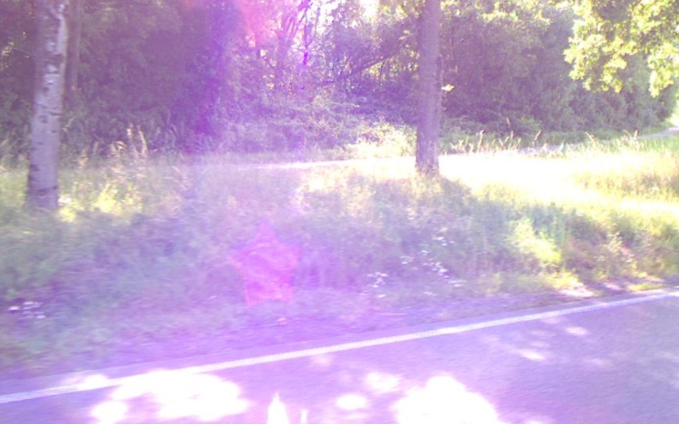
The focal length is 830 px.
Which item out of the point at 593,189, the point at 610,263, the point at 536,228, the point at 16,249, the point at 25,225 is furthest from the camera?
the point at 593,189

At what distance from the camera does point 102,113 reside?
21.2m

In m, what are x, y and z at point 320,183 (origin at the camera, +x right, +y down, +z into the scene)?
(-0.32, -0.47, 13.77)

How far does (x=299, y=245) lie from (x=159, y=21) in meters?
15.6

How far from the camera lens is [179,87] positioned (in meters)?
23.8

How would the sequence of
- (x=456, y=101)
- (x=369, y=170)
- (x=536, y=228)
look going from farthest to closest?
(x=456, y=101) → (x=369, y=170) → (x=536, y=228)

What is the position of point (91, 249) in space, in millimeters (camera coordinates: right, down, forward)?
(-2221, 317, 7461)

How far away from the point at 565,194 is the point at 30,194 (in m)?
7.50

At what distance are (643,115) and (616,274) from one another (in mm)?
64199

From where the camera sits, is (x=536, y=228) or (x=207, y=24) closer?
(x=536, y=228)

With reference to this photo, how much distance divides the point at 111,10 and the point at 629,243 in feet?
52.7

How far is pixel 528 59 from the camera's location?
4477 cm

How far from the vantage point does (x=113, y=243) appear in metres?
7.32

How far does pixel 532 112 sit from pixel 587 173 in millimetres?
31781

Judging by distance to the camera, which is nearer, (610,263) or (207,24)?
(610,263)

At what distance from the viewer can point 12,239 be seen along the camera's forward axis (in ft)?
24.5

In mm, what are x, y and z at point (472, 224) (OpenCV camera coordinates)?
(1452, 119, 9289)

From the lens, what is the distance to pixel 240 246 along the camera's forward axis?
811 centimetres

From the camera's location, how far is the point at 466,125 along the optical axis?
3621cm

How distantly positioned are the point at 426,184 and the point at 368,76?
88.3 ft

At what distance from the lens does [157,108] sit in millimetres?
23651

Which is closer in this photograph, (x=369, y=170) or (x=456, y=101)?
(x=369, y=170)

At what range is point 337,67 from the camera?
124 feet
